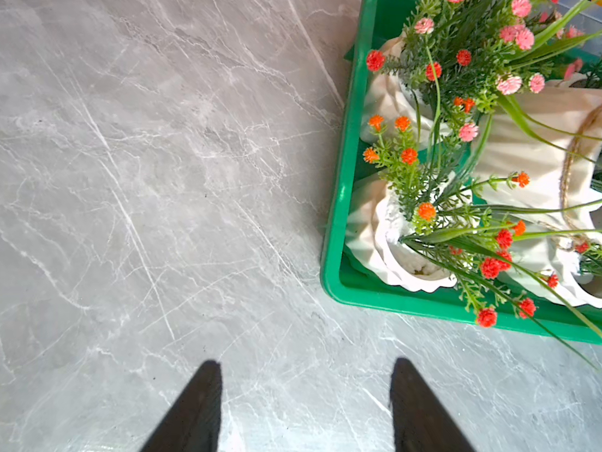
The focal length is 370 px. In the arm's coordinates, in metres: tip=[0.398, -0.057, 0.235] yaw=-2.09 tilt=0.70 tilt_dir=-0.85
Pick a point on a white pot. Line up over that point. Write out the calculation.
White pot: at (376, 226)
Spot straight below the gripper: (239, 288)
Gap right in the picture ≈ 0.086 m
Gap up in the picture ≈ 0.045 m
Picture right, in the arm's axes = (cos(yaw), sin(yaw)) = (cos(-2.09), sin(-2.09)) = (-0.496, -0.868)
Picture up, in the arm's axes = (-sin(yaw), cos(yaw)) = (0.868, -0.496)
Move = gap right × picture right + gap up × picture up = 0.086 × (-0.496, -0.868) + 0.045 × (0.868, -0.496) = (-0.004, -0.097) m
Target = tip + move = (0.398, -0.057) + (-0.004, -0.097) = (0.394, -0.154) m
Length of the move = √((-0.004)² + (-0.097)²) = 0.097 m
Lined up already (within 0.02 m)? 0.097 ≥ 0.02, so no
